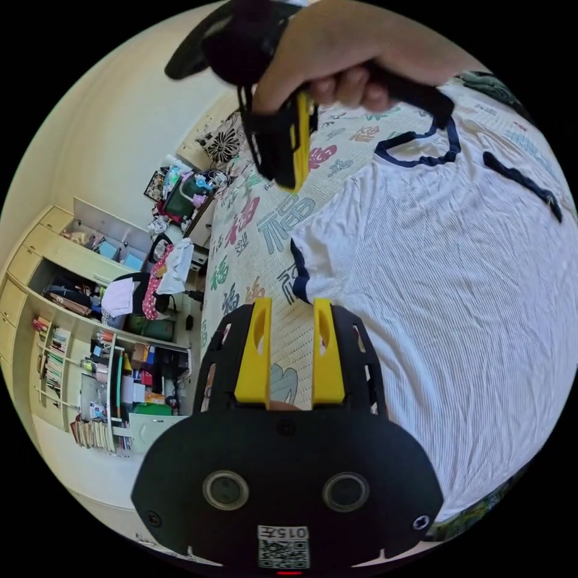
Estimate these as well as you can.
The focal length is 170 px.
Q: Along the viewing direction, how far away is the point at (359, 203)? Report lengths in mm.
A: 204 millimeters
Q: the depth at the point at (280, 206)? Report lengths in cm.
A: 35.1 centimeters
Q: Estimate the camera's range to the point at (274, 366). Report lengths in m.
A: 0.219 meters
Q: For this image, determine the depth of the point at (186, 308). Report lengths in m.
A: 1.772 meters
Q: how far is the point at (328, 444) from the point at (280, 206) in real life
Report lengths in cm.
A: 39.9 centimeters
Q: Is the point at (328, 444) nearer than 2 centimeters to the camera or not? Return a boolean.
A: false
